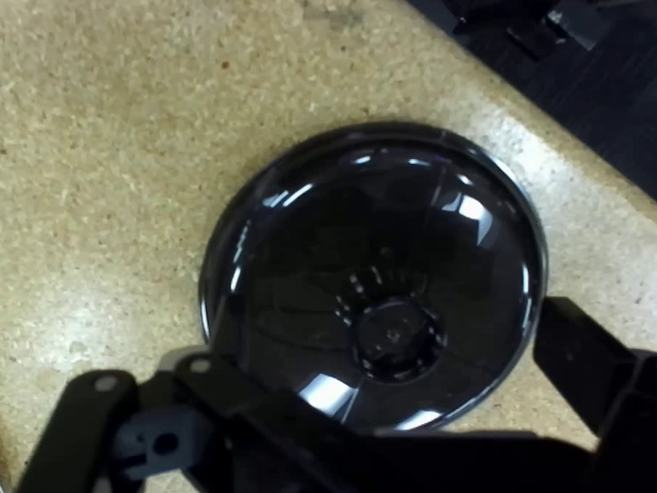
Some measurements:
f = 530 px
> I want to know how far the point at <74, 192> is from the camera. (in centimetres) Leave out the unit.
16.6
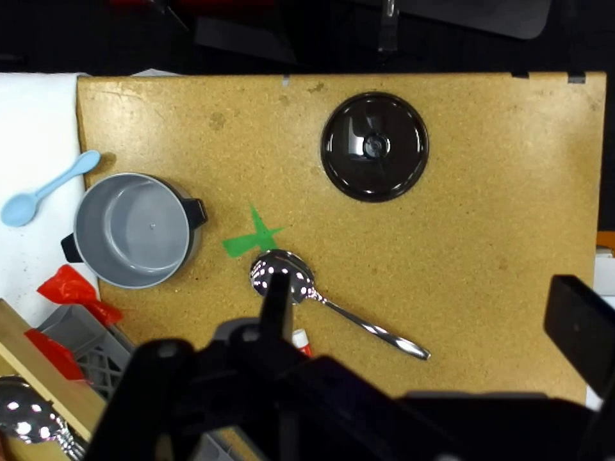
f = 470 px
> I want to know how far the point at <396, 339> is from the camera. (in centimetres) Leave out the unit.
53.9
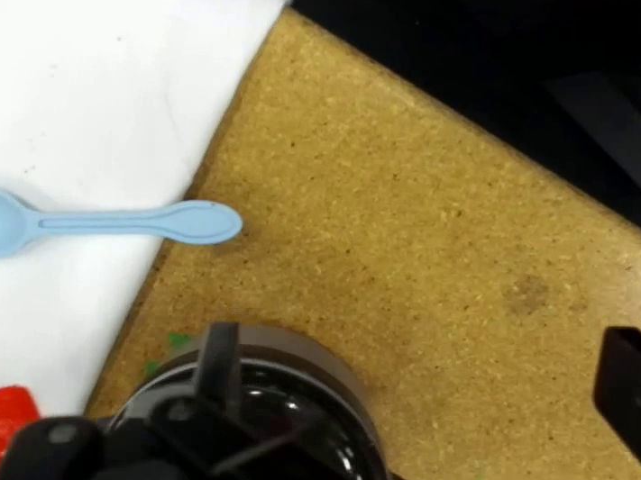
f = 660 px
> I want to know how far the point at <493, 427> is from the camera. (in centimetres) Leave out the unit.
32.7
